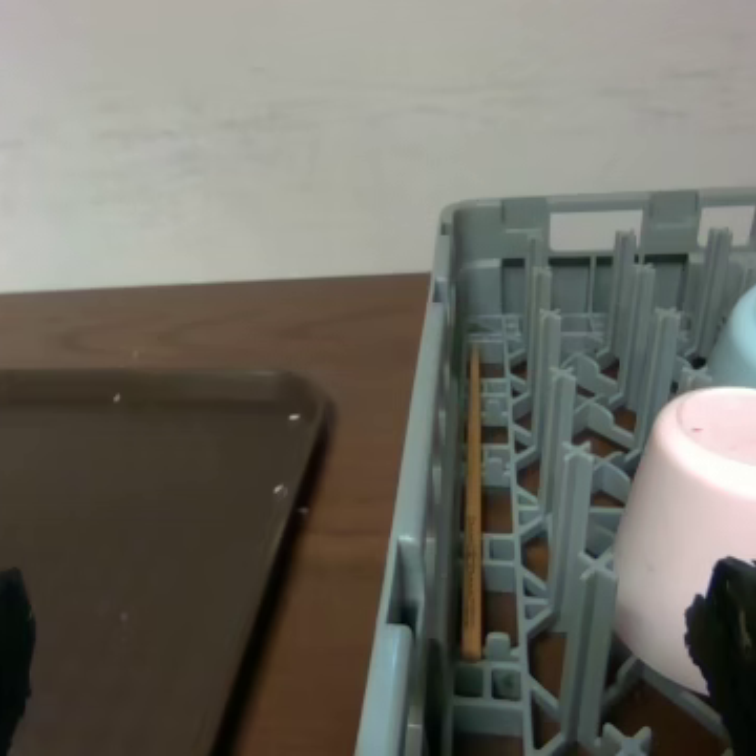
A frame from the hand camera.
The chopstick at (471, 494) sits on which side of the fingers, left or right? Right
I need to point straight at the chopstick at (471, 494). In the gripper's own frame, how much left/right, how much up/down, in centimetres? 5.6 centimetres right / 12.0 centimetres down
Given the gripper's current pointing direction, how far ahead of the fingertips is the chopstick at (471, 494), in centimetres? 20.7 centimetres
